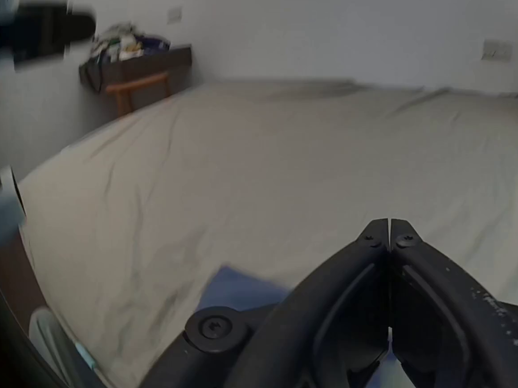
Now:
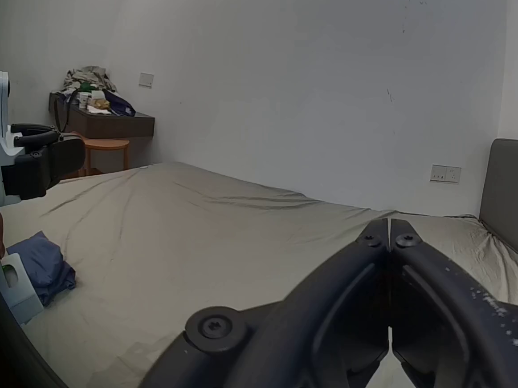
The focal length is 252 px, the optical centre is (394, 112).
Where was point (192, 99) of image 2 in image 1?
[225, 17]
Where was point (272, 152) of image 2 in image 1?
[317, 47]
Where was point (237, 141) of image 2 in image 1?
[278, 44]
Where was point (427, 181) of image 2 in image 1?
[478, 59]
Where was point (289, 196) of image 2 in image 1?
[339, 87]
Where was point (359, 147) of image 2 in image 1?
[406, 27]
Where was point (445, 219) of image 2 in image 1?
[499, 99]
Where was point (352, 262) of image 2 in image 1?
on the gripper
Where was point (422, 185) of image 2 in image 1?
[473, 63]
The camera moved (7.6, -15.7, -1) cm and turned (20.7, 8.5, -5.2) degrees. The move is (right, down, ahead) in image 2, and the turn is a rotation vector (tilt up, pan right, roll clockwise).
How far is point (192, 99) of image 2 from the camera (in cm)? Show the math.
In image 1: (225, 17)
Lens distortion: too large to triangulate
Depth by eye ≈ 128.3 cm
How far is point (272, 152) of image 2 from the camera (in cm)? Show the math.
In image 1: (317, 47)
Lens distortion: too large to triangulate
Depth by eye ≈ 132.3 cm
